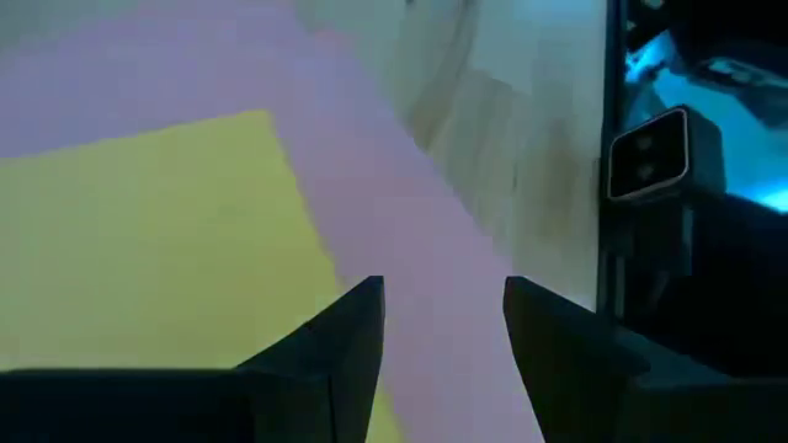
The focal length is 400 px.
[request] Please estimate how far the pink paper near (406, 211) lies ahead of the gripper tips along its pointing axis.
Options: 11.6 centimeters | 16.7 centimeters | 8.1 centimeters | 24.0 centimeters
[reply] 8.1 centimeters
[request] Please report the left/right offset of the pink paper near (406, 211) from the gripper.
[reply] Left by 0.6 centimeters
